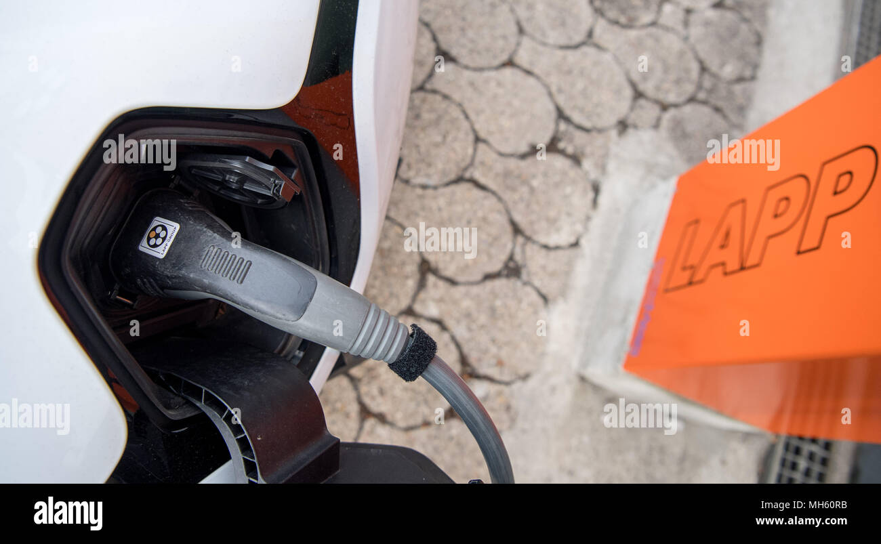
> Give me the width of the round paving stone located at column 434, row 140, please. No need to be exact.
6 inches
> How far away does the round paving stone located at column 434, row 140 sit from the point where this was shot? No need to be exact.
46 inches
